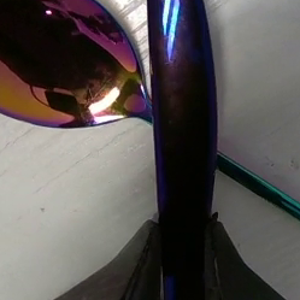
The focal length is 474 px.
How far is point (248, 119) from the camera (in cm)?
13.9
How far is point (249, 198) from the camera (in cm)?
14.6
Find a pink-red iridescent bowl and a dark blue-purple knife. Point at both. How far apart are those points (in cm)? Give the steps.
Pink-red iridescent bowl: pixel (30, 43), depth ≈ 11.7 cm
Dark blue-purple knife: pixel (178, 66), depth ≈ 12.3 cm
Offset across the image ≈ 3.7 cm
Depth offset = 12.3 − 11.7 = 0.6 cm
Straight-line distance = √(offset across the image² + depth offset²) = √(3.7² + 0.6²) = 3.7 cm
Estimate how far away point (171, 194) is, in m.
0.133
